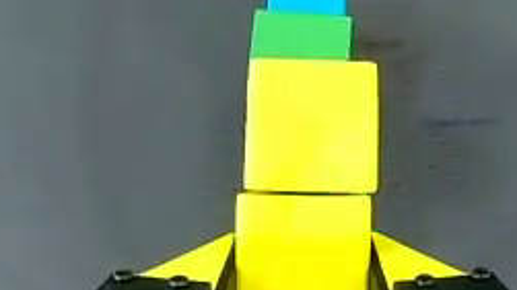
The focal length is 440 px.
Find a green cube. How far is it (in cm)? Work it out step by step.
Position in the image: (285, 33)
Edge pixels: (252, 34), (351, 34)
Span in pixels = 351 - 252 = 99 px
Real span ~ 3.0 cm
Depth = focal length * real span / span in pixels = 440 * 3.0 / 99 = 13.3 cm
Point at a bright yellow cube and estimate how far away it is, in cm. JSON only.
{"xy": [301, 245], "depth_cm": 9.8}
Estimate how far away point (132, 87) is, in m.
0.184
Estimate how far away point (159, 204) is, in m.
0.173
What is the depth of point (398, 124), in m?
0.185
